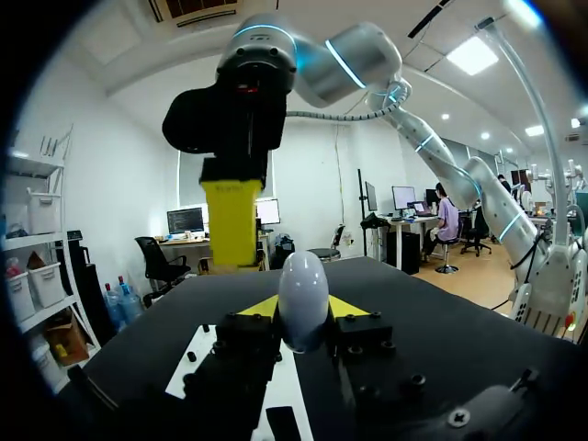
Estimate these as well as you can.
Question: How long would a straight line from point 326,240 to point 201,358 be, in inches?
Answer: 110.6

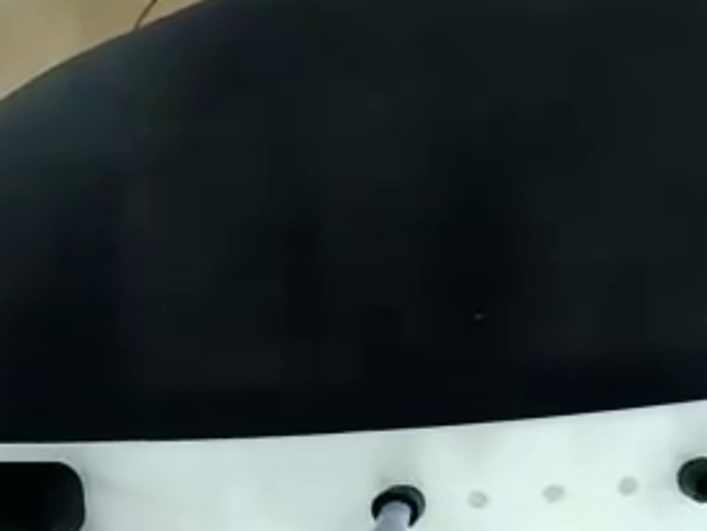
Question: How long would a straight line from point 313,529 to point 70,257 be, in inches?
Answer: 5.7

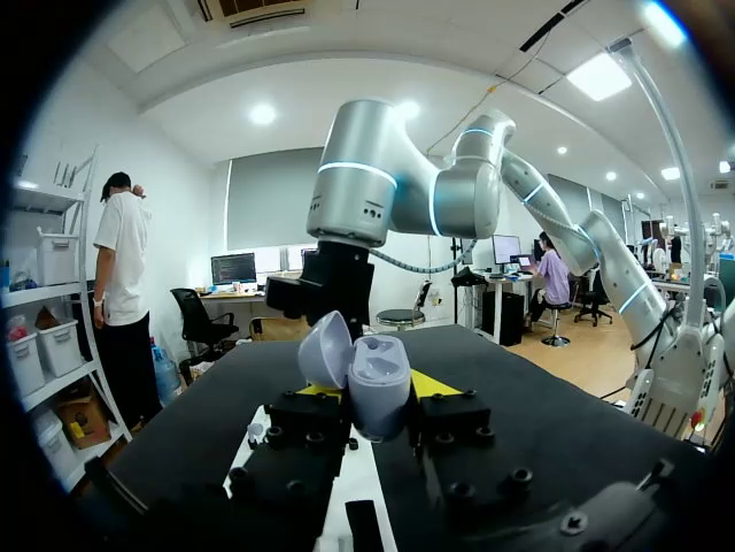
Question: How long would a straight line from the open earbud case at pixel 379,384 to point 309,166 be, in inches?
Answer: 123.8

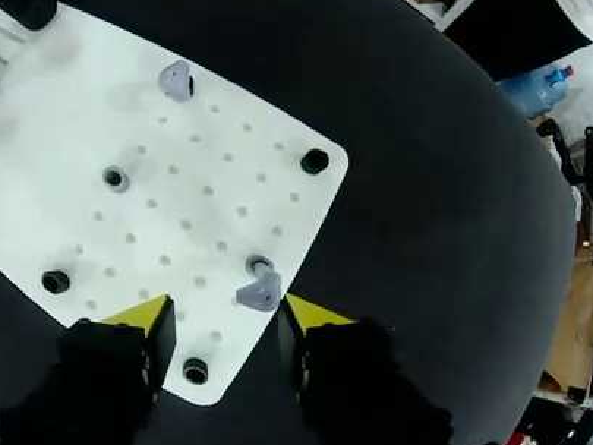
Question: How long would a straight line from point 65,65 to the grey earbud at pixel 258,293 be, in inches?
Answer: 6.5

